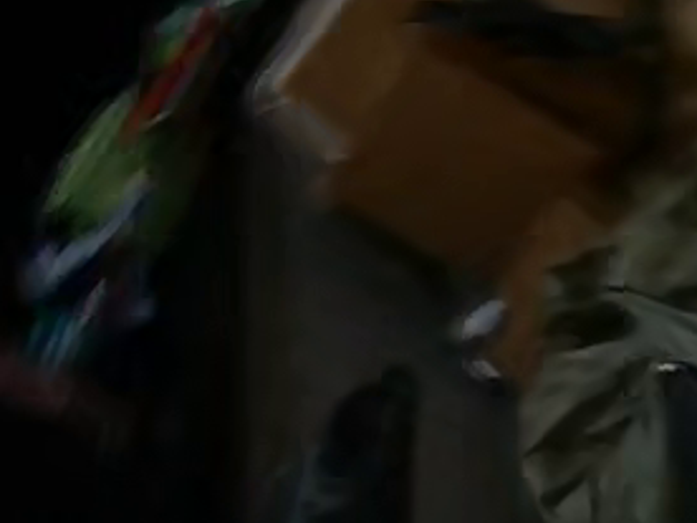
What's the z-distance of the surface at (299, 87) from the camera?
114.6 cm
From the camera's point of view, which is nearer: the surface at (546, 314) or the surface at (518, 82)?
the surface at (546, 314)
Can you tell how far the surface at (524, 87) is from the camera?
104.1 cm
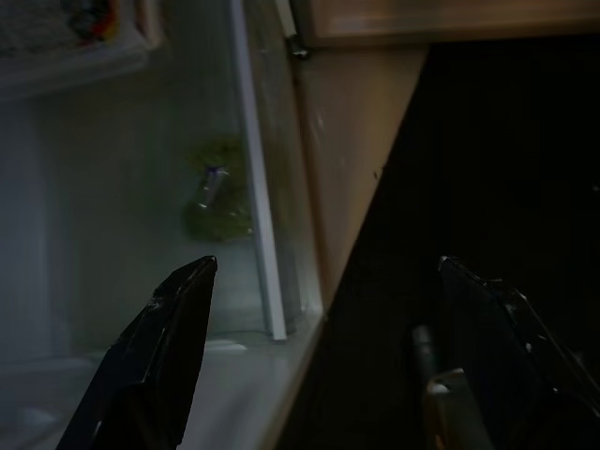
What's the z-distance of the surface at (530, 353) from the camera?
6.9 cm
From the camera's point of view, which is nearer: the surface at (568, 392) or the surface at (348, 21)?
the surface at (568, 392)
Can you tell how far the surface at (314, 315) is from the camera?
58.3 cm
